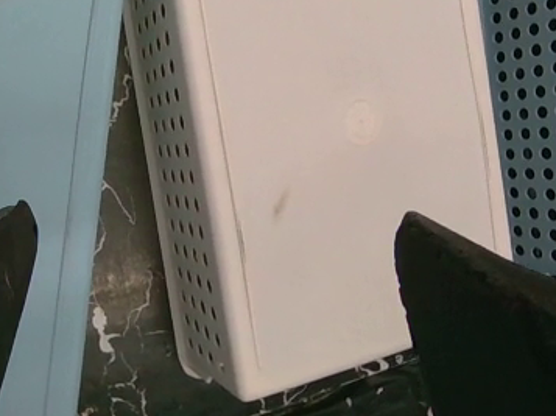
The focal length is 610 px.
- The large container @ (304, 39) within 390 millimetres of the fingers' ends?
[A] No
[B] Yes
- [B]
